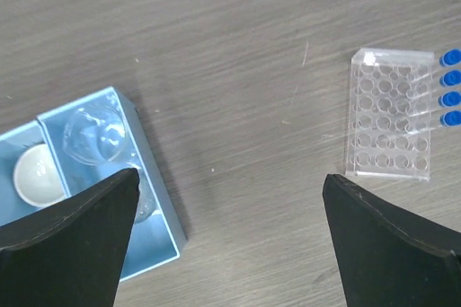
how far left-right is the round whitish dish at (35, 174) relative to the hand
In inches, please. left: 8.2 inches
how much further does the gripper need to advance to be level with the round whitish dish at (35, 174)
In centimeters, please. approx. 12.5 centimeters
